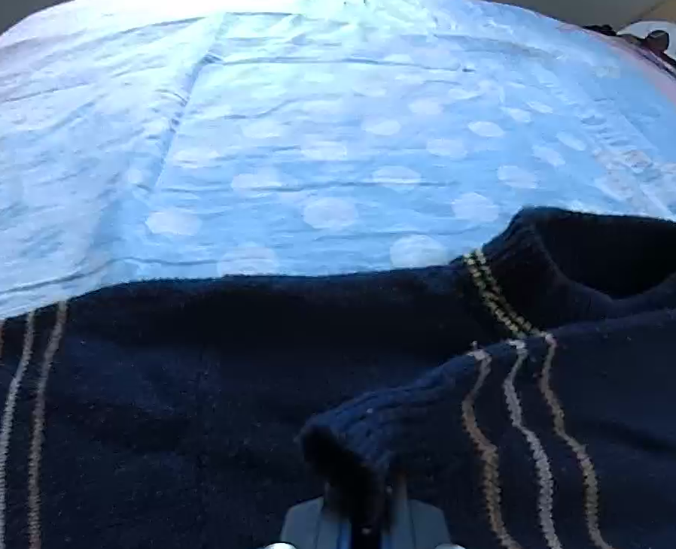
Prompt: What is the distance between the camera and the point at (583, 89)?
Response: Looking through the camera, the point at (583, 89) is about 51.7cm away.

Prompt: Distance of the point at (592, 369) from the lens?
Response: The distance between the camera and the point at (592, 369) comes out to 17.3cm.

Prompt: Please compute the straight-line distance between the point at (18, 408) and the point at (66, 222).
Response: The point at (18, 408) and the point at (66, 222) sit about 13.0cm from each other.

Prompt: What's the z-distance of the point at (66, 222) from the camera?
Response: Along the camera's viewing axis, the point at (66, 222) is 24.6cm out.

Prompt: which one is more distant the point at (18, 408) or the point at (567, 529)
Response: Of the point at (18, 408) and the point at (567, 529), the one with the larger depth is the point at (18, 408).

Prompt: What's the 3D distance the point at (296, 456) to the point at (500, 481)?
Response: Taking depth into account, the point at (296, 456) and the point at (500, 481) are 7.2cm apart.

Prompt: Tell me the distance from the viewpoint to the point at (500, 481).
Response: Looking through the camera, the point at (500, 481) is about 14.0cm away.

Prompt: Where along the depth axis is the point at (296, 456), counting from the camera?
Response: The picture puts the point at (296, 456) at a depth of 15.2cm.

